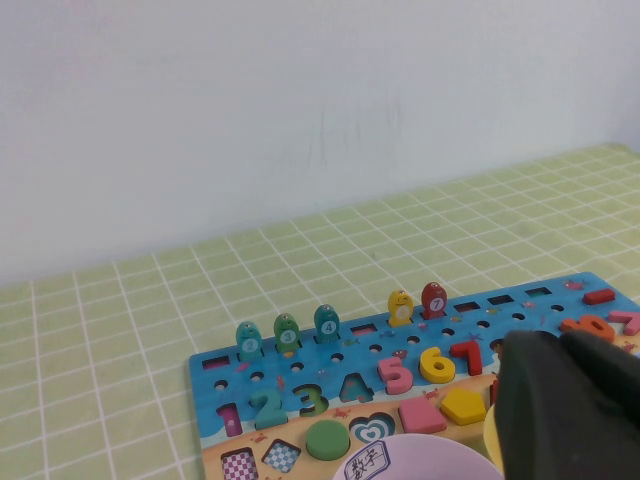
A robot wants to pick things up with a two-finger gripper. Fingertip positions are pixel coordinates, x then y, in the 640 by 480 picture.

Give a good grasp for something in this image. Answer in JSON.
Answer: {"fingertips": [[379, 318], [421, 317]]}

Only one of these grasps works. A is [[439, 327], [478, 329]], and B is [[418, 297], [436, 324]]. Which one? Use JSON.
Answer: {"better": "B", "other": "misses"}

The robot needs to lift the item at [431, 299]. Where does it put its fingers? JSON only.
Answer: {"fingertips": [[415, 308], [451, 310]]}

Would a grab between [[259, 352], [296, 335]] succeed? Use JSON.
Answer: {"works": false, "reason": "blocked"}

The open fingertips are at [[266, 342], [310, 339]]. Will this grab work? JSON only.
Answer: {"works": true}

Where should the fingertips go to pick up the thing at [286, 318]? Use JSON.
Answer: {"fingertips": [[267, 346], [307, 337]]}

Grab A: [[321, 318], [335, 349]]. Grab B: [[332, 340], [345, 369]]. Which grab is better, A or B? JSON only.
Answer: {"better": "A", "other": "misses"}

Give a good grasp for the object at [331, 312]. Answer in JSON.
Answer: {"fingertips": [[309, 338], [346, 332]]}

